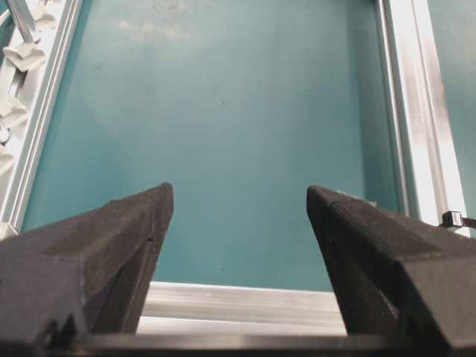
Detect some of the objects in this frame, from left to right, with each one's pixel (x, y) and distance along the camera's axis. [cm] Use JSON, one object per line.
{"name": "silver metal rod", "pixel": [21, 15], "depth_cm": 30.1}
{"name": "white plastic clip", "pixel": [26, 56], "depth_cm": 31.2}
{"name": "silver aluminum rail", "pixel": [36, 89], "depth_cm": 30.6}
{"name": "white plastic clip", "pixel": [43, 19], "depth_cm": 33.0}
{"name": "silver aluminum rail", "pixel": [169, 309], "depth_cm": 25.3}
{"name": "silver aluminum rail", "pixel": [431, 187], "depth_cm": 29.6}

